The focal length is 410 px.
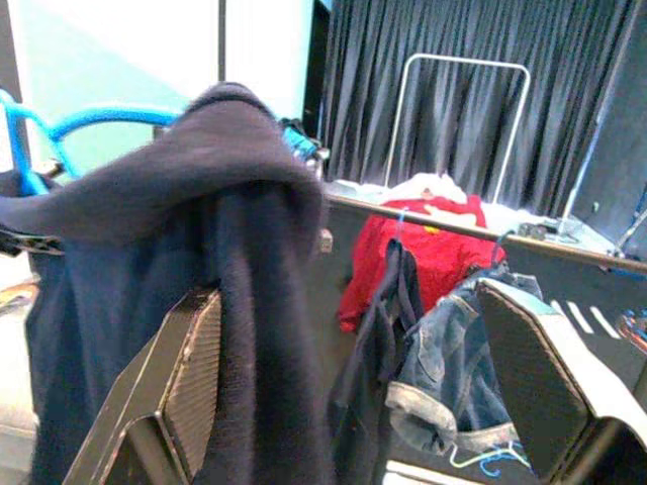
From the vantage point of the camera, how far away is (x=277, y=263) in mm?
101

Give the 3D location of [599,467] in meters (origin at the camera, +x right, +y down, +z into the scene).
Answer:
(0.046, 0.039, 0.067)

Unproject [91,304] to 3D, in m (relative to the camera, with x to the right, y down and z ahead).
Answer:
(-0.073, 0.024, 0.130)

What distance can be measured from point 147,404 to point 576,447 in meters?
0.072

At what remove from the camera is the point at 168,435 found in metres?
0.068

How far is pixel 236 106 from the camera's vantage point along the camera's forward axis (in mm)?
115

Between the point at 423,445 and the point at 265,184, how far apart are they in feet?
1.788

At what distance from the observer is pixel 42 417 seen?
16.3 centimetres

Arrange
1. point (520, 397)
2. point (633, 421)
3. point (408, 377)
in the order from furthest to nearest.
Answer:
point (408, 377) > point (520, 397) > point (633, 421)

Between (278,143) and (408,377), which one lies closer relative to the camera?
(278,143)

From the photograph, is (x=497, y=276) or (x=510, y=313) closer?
(x=510, y=313)

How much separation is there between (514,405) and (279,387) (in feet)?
0.176

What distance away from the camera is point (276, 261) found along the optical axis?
101 mm

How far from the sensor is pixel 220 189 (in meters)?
0.097

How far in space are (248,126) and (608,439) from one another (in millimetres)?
98

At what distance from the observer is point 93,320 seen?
132 millimetres

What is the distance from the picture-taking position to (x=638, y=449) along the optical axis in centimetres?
6.2

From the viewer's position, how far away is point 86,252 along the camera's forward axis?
0.123m

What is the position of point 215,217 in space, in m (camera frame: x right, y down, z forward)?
(-0.025, -0.003, 0.099)

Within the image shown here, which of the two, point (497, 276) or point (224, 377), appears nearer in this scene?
point (224, 377)

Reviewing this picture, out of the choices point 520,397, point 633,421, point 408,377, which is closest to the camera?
point 633,421

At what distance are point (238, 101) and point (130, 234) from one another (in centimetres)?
4.7
